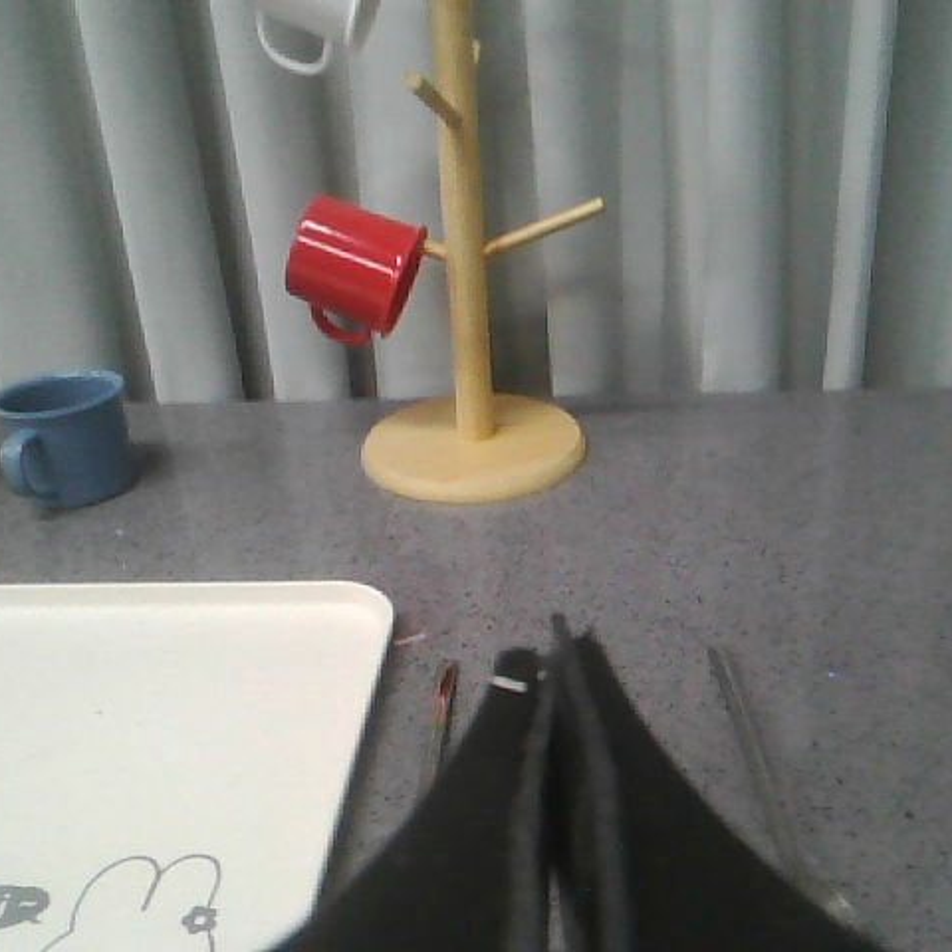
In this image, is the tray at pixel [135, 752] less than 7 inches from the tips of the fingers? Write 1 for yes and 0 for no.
0
